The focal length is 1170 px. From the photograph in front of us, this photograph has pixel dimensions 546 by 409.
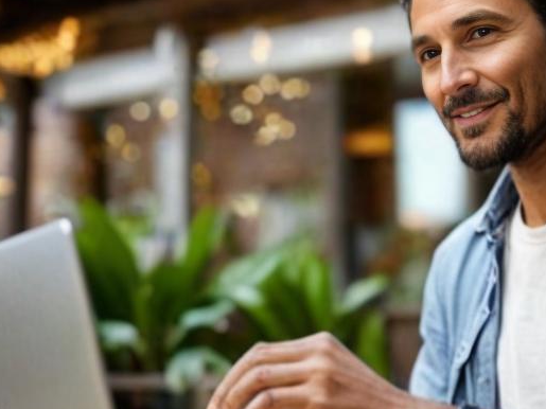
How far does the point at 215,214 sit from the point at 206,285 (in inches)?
12.6

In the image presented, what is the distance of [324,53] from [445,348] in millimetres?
5499

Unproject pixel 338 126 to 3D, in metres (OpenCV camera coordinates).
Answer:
(0.42, -0.50, 7.51)

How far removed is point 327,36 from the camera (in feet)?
23.3

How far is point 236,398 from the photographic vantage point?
1.04m

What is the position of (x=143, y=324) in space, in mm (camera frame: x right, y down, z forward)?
(-522, 486, 4736)

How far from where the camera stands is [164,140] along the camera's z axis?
8.07m

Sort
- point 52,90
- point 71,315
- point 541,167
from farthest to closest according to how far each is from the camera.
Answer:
point 52,90
point 541,167
point 71,315

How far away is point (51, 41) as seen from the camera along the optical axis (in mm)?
7825

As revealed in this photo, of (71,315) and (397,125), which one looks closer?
(71,315)

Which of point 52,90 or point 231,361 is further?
point 52,90

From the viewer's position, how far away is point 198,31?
24.8ft

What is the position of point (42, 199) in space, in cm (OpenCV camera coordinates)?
(-164, -3, 841)

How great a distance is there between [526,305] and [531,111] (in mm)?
276

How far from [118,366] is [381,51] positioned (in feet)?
9.57

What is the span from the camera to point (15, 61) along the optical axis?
26.1 feet

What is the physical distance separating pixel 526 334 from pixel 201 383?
2.95 metres

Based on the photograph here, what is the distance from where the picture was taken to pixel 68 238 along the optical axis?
0.87m

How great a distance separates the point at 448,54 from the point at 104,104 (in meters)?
6.99

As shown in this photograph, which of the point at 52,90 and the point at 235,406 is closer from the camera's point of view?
the point at 235,406

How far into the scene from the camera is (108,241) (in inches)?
188

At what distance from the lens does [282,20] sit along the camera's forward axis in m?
7.30

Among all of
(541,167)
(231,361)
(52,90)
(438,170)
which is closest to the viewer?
(541,167)
